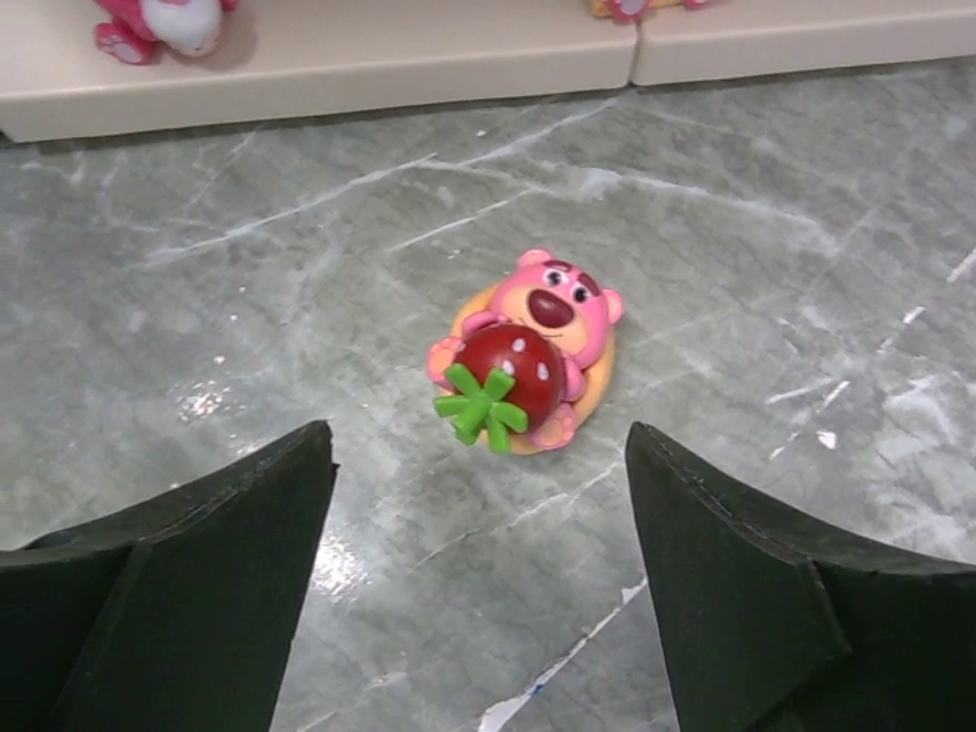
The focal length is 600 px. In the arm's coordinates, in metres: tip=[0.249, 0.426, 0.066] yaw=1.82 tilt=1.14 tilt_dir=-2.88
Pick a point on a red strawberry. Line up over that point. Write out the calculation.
Red strawberry: at (526, 366)
Spot straight below the gripper: (478, 437)
Error right in the picture ≈ 0.013 m
Error up in the picture ≈ 0.017 m
Picture right, in the arm's axes = (cos(yaw), sin(yaw)) = (cos(1.82), sin(1.82)) = (-0.247, 0.969)
Picture up, in the arm's axes = (-sin(yaw), cos(yaw)) = (-0.969, -0.247)
Move = error right × picture right + error up × picture up = 0.013 × (-0.247, 0.969) + 0.017 × (-0.969, -0.247) = (-0.020, 0.008) m
New position = tip + move = (0.249, 0.426) + (-0.020, 0.008) = (0.229, 0.434) m
Length of the move = √((-0.020)² + 0.008²) = 0.022 m
Lined up already (within 0.02 m)? 0.022 ≥ 0.02, so no
